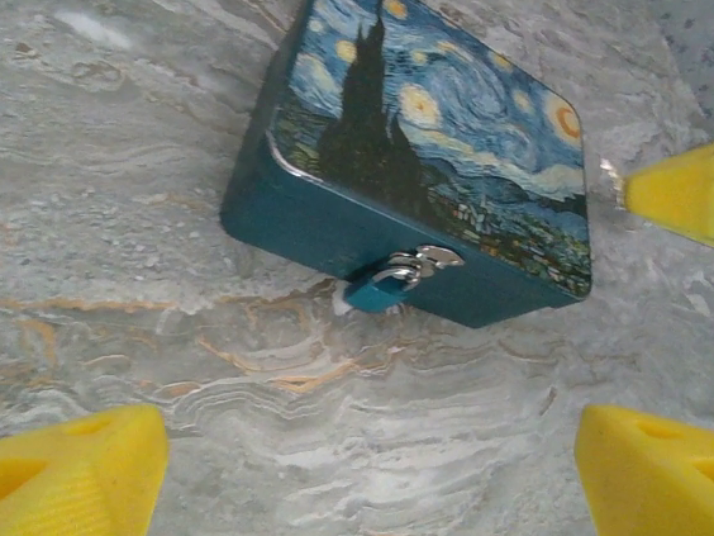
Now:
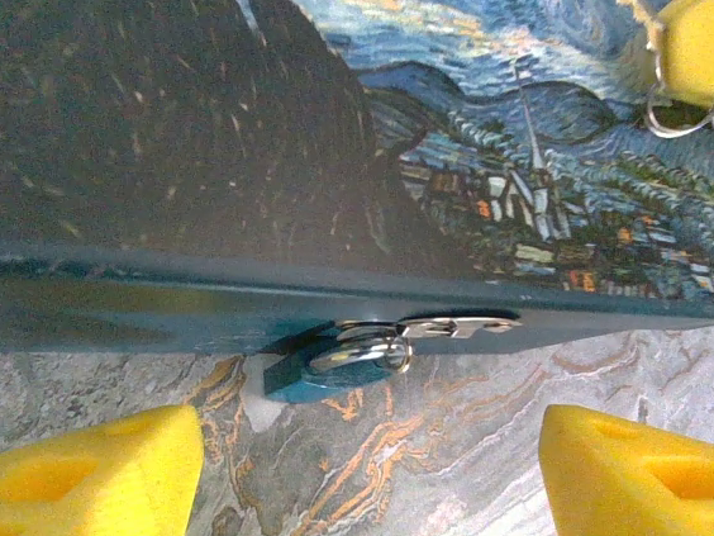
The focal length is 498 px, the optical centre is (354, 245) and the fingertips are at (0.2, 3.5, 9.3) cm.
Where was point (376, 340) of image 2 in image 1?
[404, 266]
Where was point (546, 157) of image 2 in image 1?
[487, 204]
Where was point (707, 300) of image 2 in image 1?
[552, 282]
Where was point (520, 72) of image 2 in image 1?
[485, 170]
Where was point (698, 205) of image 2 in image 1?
[563, 246]
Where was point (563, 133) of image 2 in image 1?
[498, 197]
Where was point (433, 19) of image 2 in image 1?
[452, 144]
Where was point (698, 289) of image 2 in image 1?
[548, 276]
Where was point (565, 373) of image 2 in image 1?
[504, 352]
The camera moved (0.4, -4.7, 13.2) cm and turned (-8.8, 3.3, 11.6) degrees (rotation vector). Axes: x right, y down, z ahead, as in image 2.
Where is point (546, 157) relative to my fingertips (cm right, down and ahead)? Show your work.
Same point in image 1: (487, 204)
Lens distortion: small
Without the rotation = (487, 204) rotated by (8.8, -3.3, -11.6) degrees = (441, 103)
Disparity in x = 441 - 546 = -105 px
Pixels from centre = 441 - 354 = 87 px
Depth = (focal length * move right - pixels from centre * move ahead) / disparity = (498 * 0.4 - 87 * 13.2) / (-105) = (199.2 - 1148.4) / (-105) = -949.2 / (-105) = 9.0 cm
Right of the camera = (x - centre x) * depth / focal length = (546 - 354) * 9.0 / 498 = 3.5 cm
Down from the camera = (y - centre y) * depth / focal length = (157 - 245) * 9.0 / 498 = -1.6 cm
Offset = (right, down, depth) - fingertips = (3.5, -1.6, 9.0) - (0.2, 3.5, 9.3) = (3.3, -5.1, -0.3) cm
Between the fingers? no
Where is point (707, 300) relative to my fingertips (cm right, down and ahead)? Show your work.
Same point in image 1: (552, 282)
Lens distortion: small
Without the rotation = (552, 282) rotated by (8.8, -3.3, -11.6) degrees = (516, 169)
Disparity in x = 516 - 707 = -191 px
Pixels from centre = 516 - 354 = 162 px
Depth = (focal length * move right - pixels from centre * move ahead) / disparity = (498 * 0.4 - 162 * 13.2) / (-191) = (199.2 - 2138.4) / (-191) = -1939.2 / (-191) = 10.2 cm
Right of the camera = (x - centre x) * depth / focal length = (707 - 354) * 10.2 / 498 = 7.2 cm
Down from the camera = (y - centre y) * depth / focal length = (300 - 245) * 10.2 / 498 = 1.1 cm
Offset = (right, down, depth) - fingertips = (7.2, 1.1, 10.2) - (0.2, 3.5, 9.3) = (7.0, -2.4, 0.9) cm
Between the fingers? no
